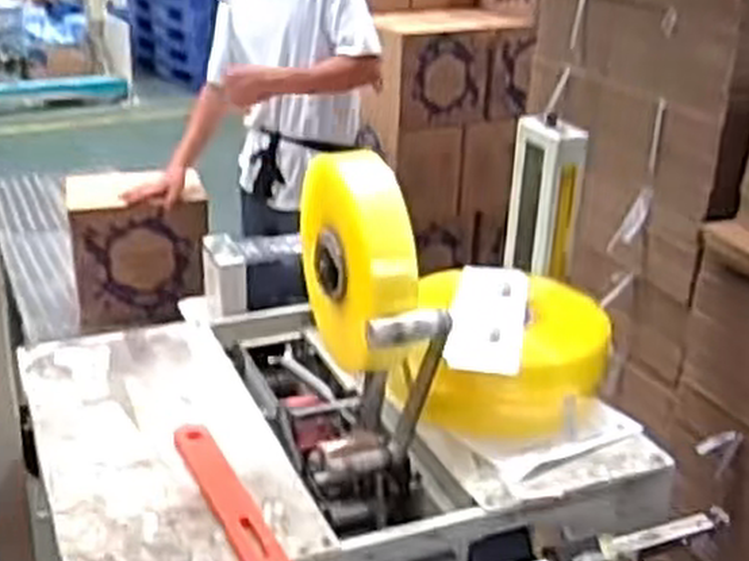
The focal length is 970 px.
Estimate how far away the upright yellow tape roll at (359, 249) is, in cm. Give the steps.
Edge pixels: (345, 151), (374, 368)
Real size ≈ 22.9 cm
Apparent size = √((374 − 345)² + (368 − 151)²) = 219 px
Depth = focal length × real size / apparent size = 970 × 22.9 / 219 = 101.4 cm
